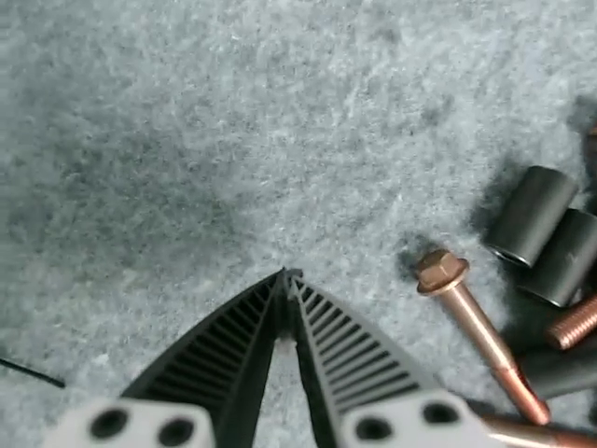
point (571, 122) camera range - 16.7cm
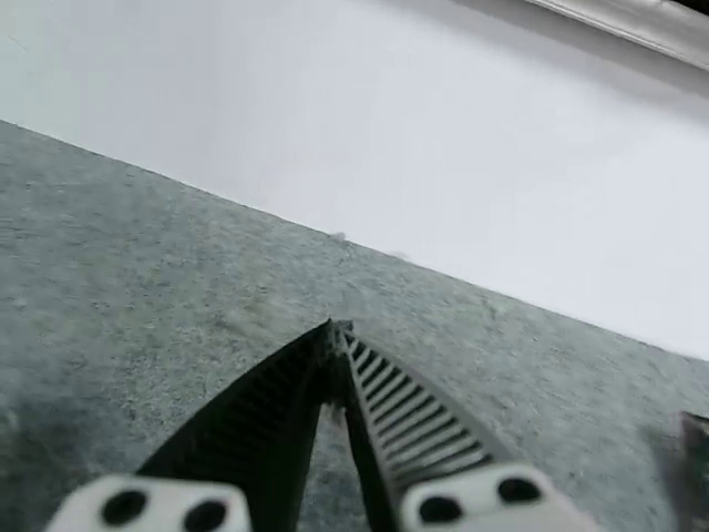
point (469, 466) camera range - 8.2cm
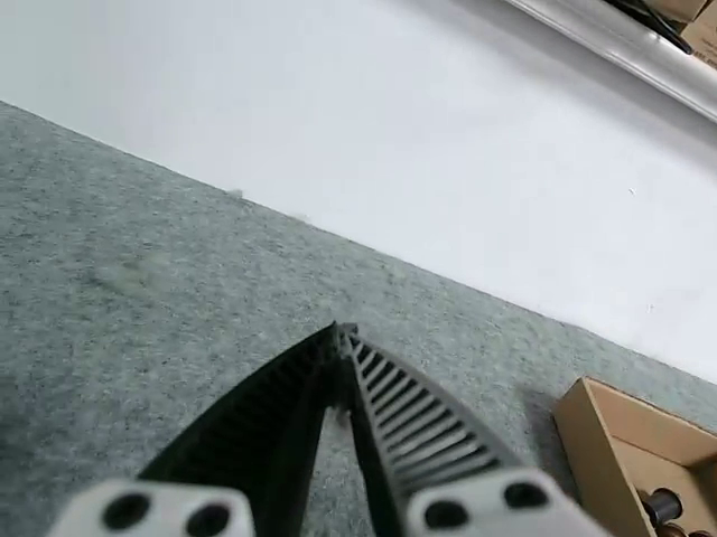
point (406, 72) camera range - 41.3cm
